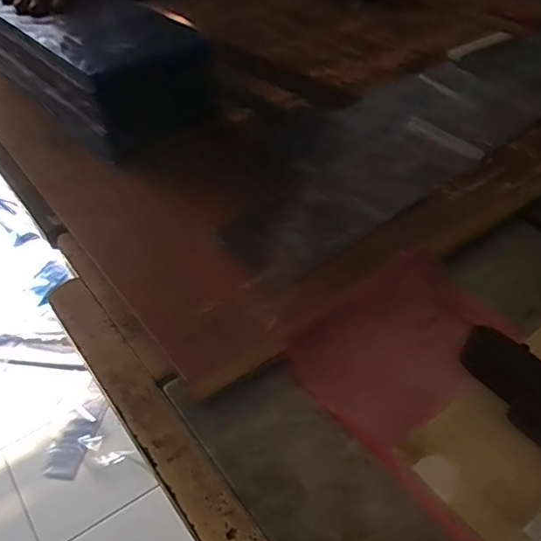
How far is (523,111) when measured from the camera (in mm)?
693

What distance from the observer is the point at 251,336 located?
0.446 m

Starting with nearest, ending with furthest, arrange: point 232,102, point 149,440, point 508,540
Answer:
point 508,540 → point 149,440 → point 232,102

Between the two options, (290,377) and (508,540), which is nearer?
(508,540)

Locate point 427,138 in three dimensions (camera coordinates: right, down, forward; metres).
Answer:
(0.185, -0.155, 0.655)

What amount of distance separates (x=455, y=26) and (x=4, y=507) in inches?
53.46

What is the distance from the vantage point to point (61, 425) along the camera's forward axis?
138.8cm

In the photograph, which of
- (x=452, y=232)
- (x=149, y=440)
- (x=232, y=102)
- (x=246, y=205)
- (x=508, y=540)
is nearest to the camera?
(x=508, y=540)

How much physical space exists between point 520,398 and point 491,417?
25 mm

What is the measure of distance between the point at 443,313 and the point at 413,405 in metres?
0.093

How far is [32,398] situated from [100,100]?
45.40 inches

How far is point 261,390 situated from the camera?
420mm

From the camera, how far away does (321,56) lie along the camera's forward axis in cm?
78.9

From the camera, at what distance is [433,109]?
0.682m

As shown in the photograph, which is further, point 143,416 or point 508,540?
point 143,416

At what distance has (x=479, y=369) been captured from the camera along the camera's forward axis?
0.415m

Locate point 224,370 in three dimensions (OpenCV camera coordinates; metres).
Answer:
(-0.036, 0.078, 0.430)

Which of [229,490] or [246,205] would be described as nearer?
[229,490]

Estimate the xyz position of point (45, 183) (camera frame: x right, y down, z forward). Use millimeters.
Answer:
(-245, -95, 603)

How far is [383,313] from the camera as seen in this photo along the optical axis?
1.489 feet

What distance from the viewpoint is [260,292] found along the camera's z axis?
481 mm

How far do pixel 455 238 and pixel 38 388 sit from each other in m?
1.319

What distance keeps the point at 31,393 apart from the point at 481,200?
1345 mm
